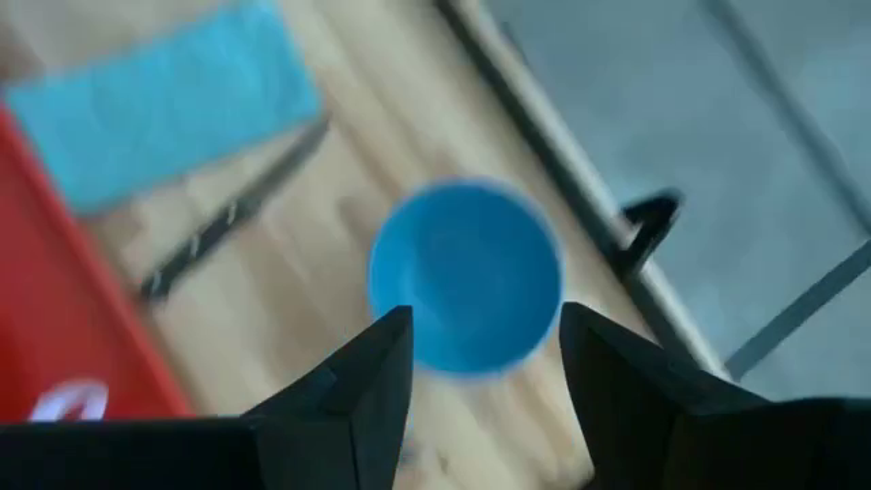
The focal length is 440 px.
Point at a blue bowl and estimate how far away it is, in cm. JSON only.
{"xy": [464, 260], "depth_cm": 39.3}
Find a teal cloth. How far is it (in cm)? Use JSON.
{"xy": [128, 120], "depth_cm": 36.7}
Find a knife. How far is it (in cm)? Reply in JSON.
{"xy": [240, 210], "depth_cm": 37.1}
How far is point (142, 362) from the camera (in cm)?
33.6
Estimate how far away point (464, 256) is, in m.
0.39
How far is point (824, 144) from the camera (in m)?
1.53
